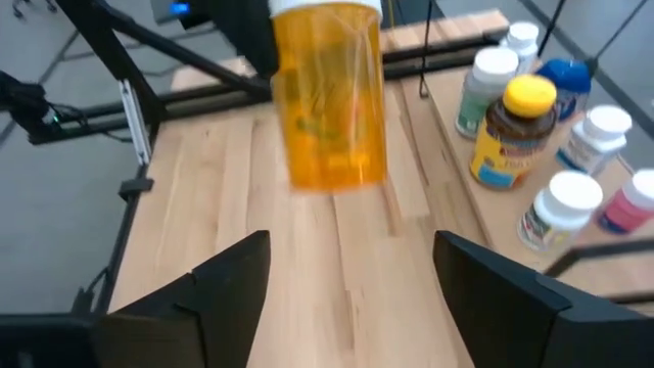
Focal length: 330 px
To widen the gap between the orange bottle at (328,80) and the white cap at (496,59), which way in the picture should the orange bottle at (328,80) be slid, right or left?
left
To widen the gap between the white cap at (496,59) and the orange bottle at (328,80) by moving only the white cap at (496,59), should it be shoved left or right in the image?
right
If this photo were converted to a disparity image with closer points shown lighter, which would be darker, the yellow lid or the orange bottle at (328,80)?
the yellow lid
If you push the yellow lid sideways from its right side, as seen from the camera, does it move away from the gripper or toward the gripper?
toward the gripper
